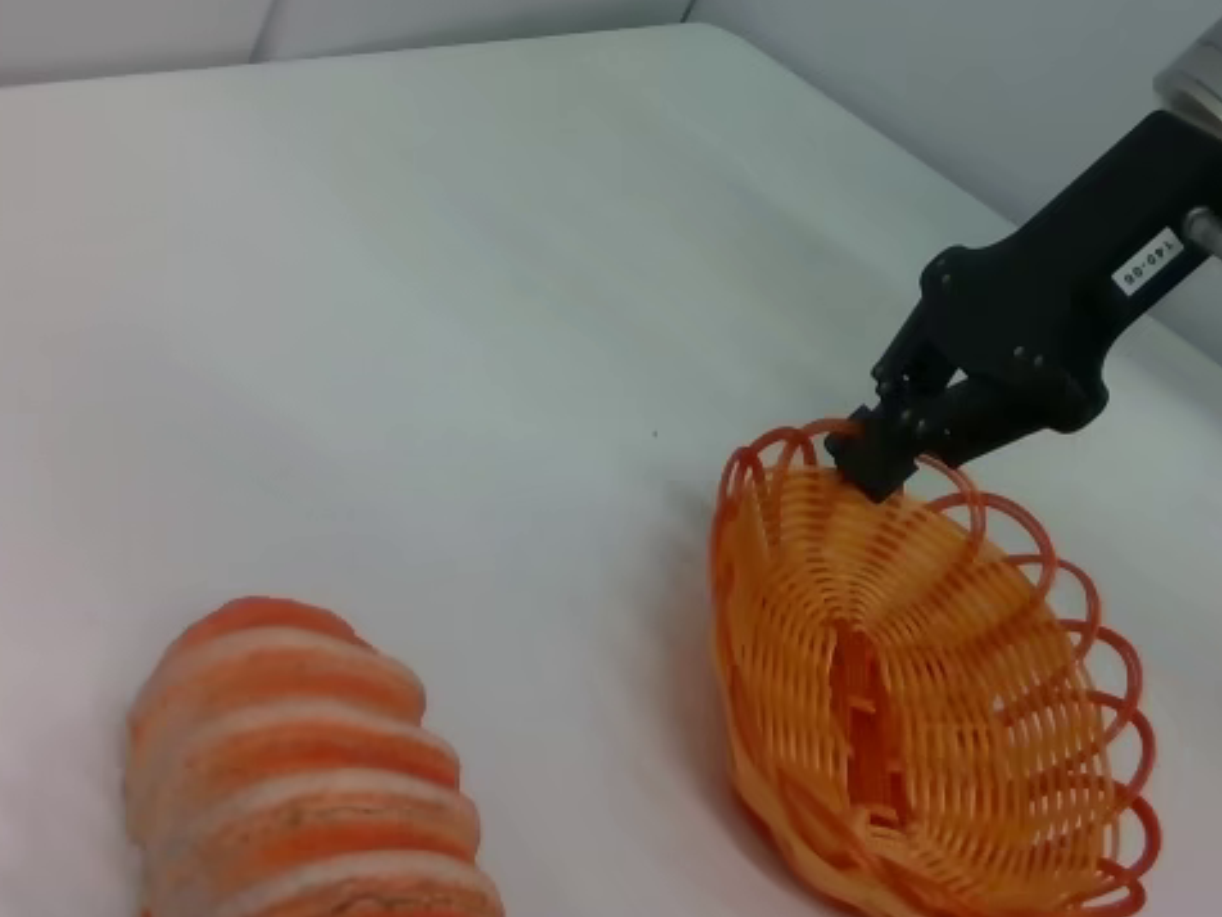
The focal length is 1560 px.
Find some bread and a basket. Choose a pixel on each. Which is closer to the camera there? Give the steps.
Bread: at (301, 782), depth ≈ 28.8 cm
Basket: at (920, 725), depth ≈ 42.0 cm
Compare the depths: 28.8 < 42.0
Closer: bread
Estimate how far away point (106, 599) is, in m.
0.352
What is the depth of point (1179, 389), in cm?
76.1
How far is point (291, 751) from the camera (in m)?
0.294
